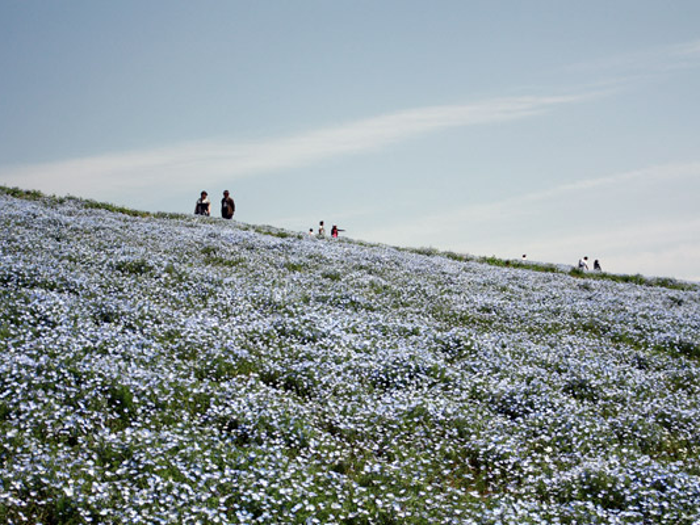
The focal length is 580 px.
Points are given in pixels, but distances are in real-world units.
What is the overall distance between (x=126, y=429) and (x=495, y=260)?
27.2 metres

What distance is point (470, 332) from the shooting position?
1235 centimetres

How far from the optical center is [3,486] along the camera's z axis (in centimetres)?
524

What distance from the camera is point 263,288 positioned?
13.4m

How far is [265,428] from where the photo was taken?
23.4ft

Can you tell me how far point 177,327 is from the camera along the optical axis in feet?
32.0

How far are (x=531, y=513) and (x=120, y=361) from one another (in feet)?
18.4

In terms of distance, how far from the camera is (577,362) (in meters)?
11.0

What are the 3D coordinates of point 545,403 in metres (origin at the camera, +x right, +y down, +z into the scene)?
(2.99, 2.16, 8.95)

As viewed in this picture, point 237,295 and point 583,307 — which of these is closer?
point 237,295

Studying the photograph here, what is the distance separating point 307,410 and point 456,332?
5156mm

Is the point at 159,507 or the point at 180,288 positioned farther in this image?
the point at 180,288

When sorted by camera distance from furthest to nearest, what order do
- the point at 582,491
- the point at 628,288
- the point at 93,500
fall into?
1. the point at 628,288
2. the point at 582,491
3. the point at 93,500

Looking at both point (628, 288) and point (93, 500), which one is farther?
point (628, 288)

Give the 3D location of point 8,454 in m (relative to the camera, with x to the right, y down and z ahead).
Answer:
(-3.47, 1.95, 5.82)

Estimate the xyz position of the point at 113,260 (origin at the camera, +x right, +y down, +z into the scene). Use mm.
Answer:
(-5799, -47, 14112)

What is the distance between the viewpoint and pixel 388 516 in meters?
5.68

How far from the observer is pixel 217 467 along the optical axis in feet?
19.6

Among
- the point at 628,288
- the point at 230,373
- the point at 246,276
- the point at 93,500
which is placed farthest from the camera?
the point at 628,288

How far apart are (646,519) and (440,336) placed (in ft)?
19.5

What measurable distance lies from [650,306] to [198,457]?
658 inches

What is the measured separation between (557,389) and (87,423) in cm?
728

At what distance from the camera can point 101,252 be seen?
15190 millimetres
